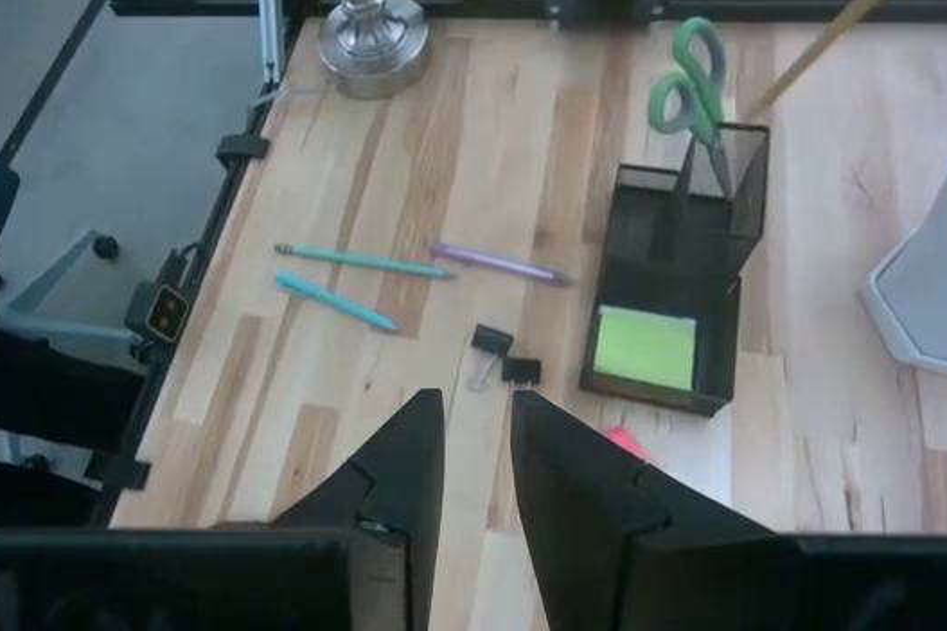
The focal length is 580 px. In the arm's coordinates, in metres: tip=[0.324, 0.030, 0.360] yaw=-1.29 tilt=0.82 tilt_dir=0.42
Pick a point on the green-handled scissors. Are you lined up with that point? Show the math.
Green-handled scissors: pixel (698, 85)
Going straight down, the gripper lands at: (504, 547)
Gap right in the image ≈ 0.155 m
Gap up in the image ≈ 0.292 m
Image right, in the arm's axes = (cos(yaw), sin(yaw)) = (cos(-1.29), sin(-1.29)) = (0.277, -0.961)
Image up, in the arm's axes = (-sin(yaw), cos(yaw)) = (0.961, 0.277)
Move = gap right × image right + gap up × image up = 0.155 × (0.277, -0.961) + 0.292 × (0.961, 0.277) = (0.324, -0.068) m
Goal = tip + move = (0.324, 0.030) + (0.324, -0.068) = (0.648, -0.038) m
Distance to move = √(0.324² + (-0.068)²) = 0.331 m
Lined up (within 0.02 m)? 0.331 ≥ 0.02, so no
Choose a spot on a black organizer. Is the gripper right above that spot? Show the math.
Black organizer: pixel (685, 227)
Going straight down, the gripper lands at: (504, 547)
Gap right in the image ≈ 0.164 m
Gap up in the image ≈ 0.244 m
Image right, in the arm's axes = (cos(yaw), sin(yaw)) = (cos(-1.29), sin(-1.29)) = (0.277, -0.961)
Image up, in the arm's axes = (-sin(yaw), cos(yaw)) = (0.961, 0.277)
Move = gap right × image right + gap up × image up = 0.164 × (0.277, -0.961) + 0.244 × (0.961, 0.277) = (0.280, -0.090) m
Goal = tip + move = (0.324, 0.030) + (0.280, -0.090) = (0.604, -0.060) m
Distance to move = √(0.280² + (-0.090)²) = 0.294 m
Lined up (within 0.02 m)? 0.294 ≥ 0.02, so no
